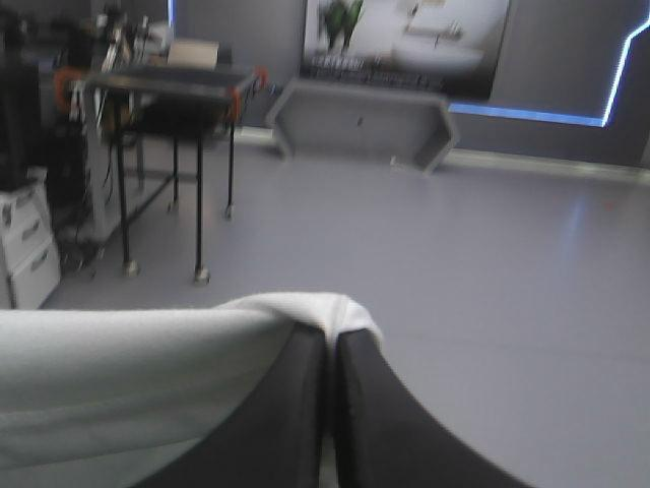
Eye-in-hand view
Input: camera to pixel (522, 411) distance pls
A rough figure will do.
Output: 188 centimeters
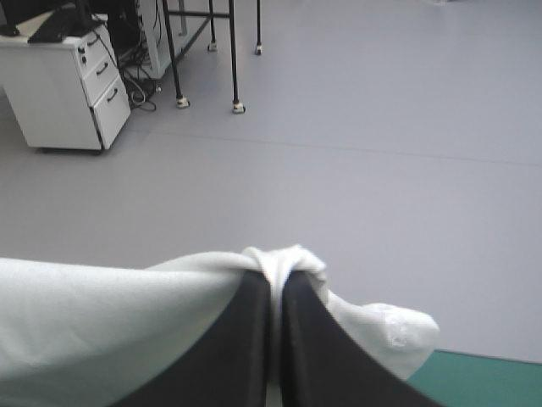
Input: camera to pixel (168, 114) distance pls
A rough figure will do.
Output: 248 centimeters
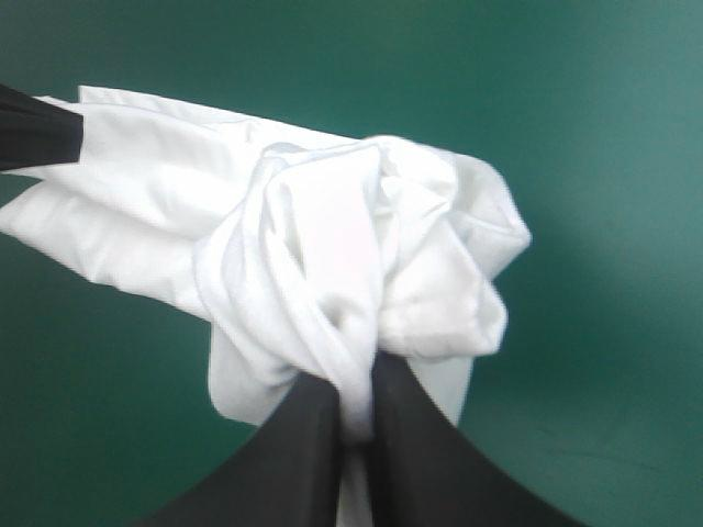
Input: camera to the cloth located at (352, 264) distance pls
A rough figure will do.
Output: 11 centimeters
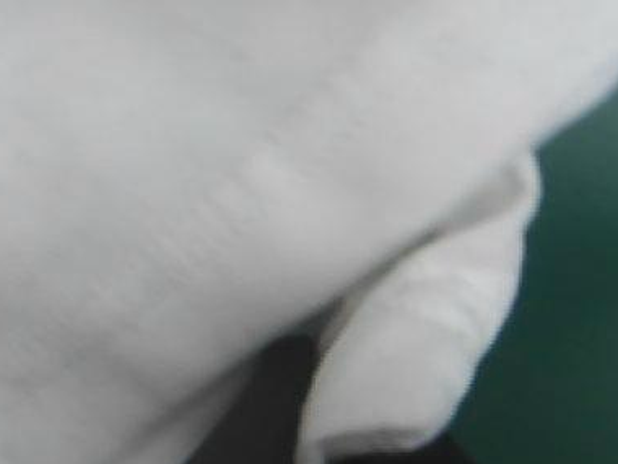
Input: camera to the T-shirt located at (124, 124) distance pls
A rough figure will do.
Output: 11 centimeters
